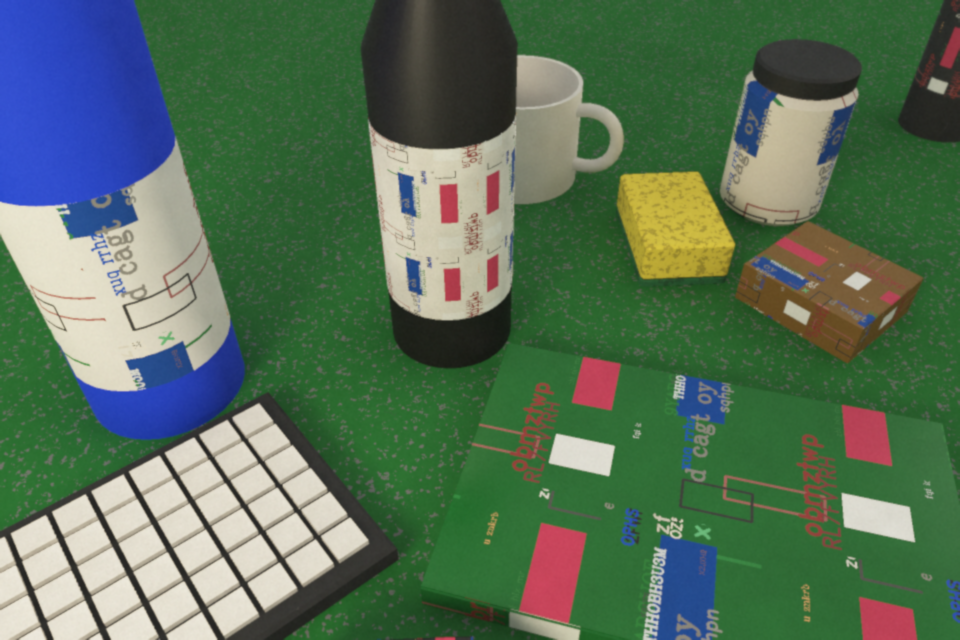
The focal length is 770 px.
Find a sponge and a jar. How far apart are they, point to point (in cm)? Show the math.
Sponge: at (673, 230), depth ~ 51.6 cm
Jar: at (789, 130), depth ~ 52.1 cm
Gap in the image plane ~ 10.5 cm
Depth gap = 52.1 - 51.6 = 0.5 cm
Distance = sqrt(gap in the image plane**2 + depth gap**2) = sqrt(10.5**2 + 0.5**2) = 10.5 cm
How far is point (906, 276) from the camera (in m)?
0.485
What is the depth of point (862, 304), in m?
0.466
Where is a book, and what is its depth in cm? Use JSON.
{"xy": [695, 512], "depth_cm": 37.5}
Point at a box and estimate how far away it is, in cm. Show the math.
Position in the image: (827, 290)
Edge pixels: (756, 256), (892, 324)
Size in pixels = sqrt((892 - 756)**2 + (324 - 256)**2) = 152 px
Physical size ~ 9.1 cm
Distance from the camera = focal length * physical size / size in pixels = 770 * 9.1 / 152 = 46.1 cm
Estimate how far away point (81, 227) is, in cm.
33.7
